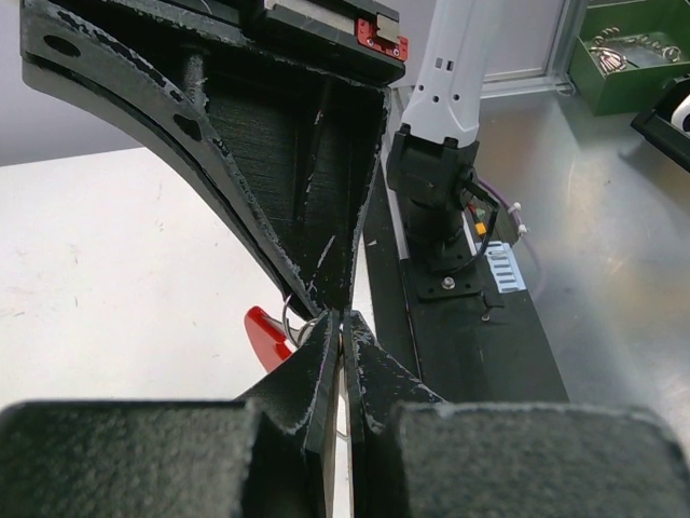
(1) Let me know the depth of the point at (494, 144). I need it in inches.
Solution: Along the camera's viewing axis, the point at (494, 144) is 25.7in out.
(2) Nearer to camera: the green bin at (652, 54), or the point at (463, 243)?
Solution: From the camera's viewpoint, the closer of the green bin at (652, 54) and the point at (463, 243) is the point at (463, 243).
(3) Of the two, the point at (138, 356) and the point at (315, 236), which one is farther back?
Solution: Between the point at (138, 356) and the point at (315, 236), the greater distance from the camera belongs to the point at (138, 356).
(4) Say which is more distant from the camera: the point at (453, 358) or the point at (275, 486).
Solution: Between the point at (453, 358) and the point at (275, 486), the greater distance from the camera belongs to the point at (453, 358).
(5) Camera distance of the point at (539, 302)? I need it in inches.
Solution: Measured from the camera, the point at (539, 302) is 19.3in away.
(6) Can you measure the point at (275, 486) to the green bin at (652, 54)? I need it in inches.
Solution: Between the point at (275, 486) and the green bin at (652, 54), the distance is 35.9in.
